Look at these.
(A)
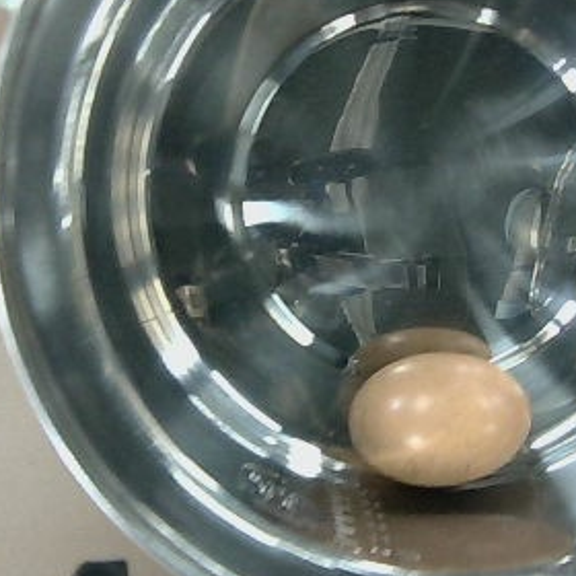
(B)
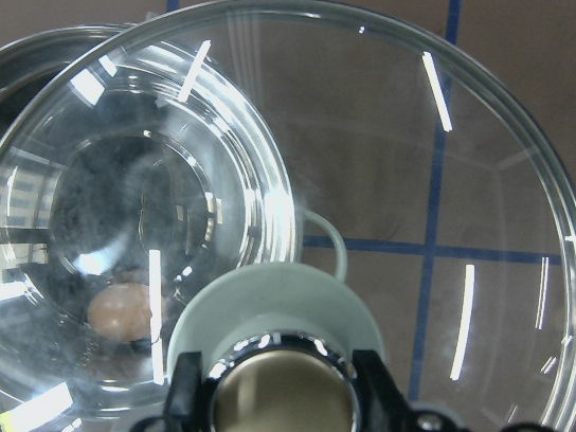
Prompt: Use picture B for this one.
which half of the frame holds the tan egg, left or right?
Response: left

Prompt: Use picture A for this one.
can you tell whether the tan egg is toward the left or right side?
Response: right

